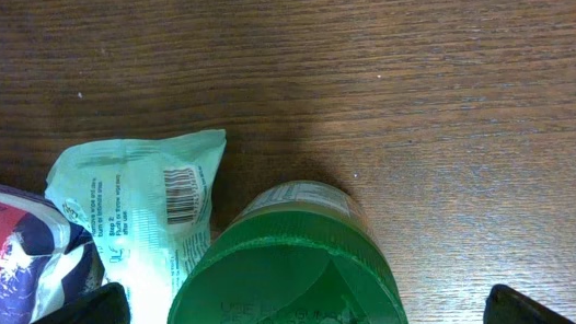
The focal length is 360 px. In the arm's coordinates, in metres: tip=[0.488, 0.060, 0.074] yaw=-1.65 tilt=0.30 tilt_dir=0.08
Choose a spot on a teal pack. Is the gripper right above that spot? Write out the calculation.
Teal pack: at (128, 185)
Going straight down, the gripper lands at: (301, 304)
Gap right in the picture ≈ -0.067 m
Gap up in the picture ≈ 0.026 m
Picture right, in the arm's axes = (cos(yaw), sin(yaw)) = (cos(-1.65), sin(-1.65)) = (-0.079, -0.997)
Picture up, in the arm's axes = (-sin(yaw), cos(yaw)) = (0.997, -0.079)
Move = gap right * picture right + gap up * picture up = -0.067 * (-0.079, -0.997) + 0.026 * (0.997, -0.079) = (0.031, 0.065) m
New position = tip + move = (0.488, 0.060) + (0.031, 0.065) = (0.519, 0.125) m
Length of the move = sqrt(0.031^2 + 0.065^2) = 0.072 m
Lined up (within 0.02 m)? 0.072 >= 0.02, so no
